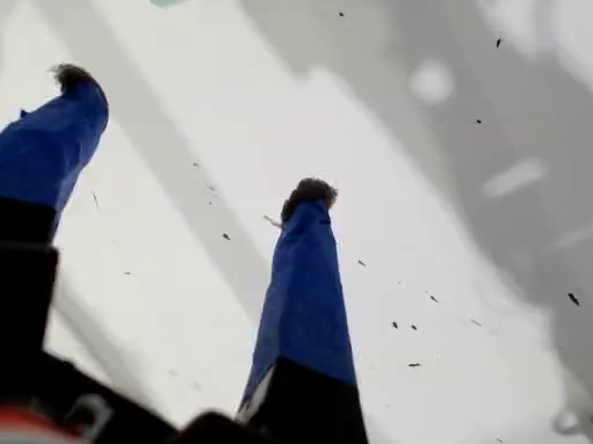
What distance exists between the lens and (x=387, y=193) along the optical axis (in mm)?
223

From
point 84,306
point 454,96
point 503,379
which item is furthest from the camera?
point 84,306

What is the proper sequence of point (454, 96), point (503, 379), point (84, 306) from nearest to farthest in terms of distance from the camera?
1. point (454, 96)
2. point (503, 379)
3. point (84, 306)

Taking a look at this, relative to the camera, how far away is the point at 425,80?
0.627ft

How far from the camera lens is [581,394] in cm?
24.4

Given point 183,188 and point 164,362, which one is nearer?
point 183,188

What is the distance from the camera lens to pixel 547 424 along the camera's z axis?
0.864 ft

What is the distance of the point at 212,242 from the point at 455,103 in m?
0.14

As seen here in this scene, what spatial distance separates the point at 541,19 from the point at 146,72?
147 millimetres

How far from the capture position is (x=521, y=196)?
0.20 metres

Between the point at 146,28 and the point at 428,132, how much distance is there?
11.5cm

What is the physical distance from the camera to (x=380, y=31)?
0.19 m

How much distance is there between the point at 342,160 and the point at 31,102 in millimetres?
155

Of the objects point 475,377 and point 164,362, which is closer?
point 475,377

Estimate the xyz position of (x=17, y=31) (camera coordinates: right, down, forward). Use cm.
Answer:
(-12.1, -8.3, 24.9)

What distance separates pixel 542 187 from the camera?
0.646 ft

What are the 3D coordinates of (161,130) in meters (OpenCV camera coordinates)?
(-0.059, -0.040, 0.249)

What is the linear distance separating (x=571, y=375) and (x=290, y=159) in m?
0.15

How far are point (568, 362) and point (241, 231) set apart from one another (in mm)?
150

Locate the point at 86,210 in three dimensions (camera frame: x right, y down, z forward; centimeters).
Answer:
(-11.3, -0.6, 30.4)

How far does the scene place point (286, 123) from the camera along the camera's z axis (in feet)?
0.73

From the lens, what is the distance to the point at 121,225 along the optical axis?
0.983 feet
